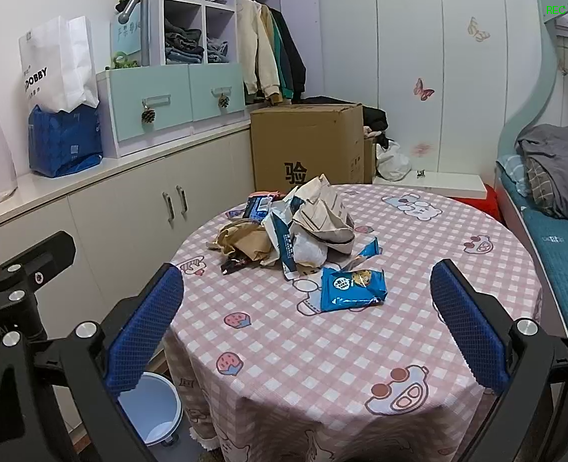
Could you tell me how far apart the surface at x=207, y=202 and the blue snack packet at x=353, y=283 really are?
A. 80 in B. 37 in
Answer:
B. 37 in
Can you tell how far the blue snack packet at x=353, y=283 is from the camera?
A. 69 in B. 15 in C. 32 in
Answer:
B. 15 in
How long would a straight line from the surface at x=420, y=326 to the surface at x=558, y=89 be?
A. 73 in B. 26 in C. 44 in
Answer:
A. 73 in
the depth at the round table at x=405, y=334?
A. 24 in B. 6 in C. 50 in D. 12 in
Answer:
D. 12 in
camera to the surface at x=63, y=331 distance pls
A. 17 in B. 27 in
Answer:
B. 27 in
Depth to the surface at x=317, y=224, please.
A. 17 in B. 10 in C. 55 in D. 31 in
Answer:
A. 17 in
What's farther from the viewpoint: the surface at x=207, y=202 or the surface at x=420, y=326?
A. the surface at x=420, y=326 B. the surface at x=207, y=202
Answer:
B. the surface at x=207, y=202
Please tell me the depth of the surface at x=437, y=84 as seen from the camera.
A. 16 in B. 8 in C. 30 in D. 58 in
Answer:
D. 58 in
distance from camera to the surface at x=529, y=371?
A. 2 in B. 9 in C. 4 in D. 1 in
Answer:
A. 2 in
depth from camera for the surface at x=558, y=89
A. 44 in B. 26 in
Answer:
A. 44 in
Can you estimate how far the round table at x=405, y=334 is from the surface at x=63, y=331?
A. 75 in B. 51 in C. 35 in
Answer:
C. 35 in
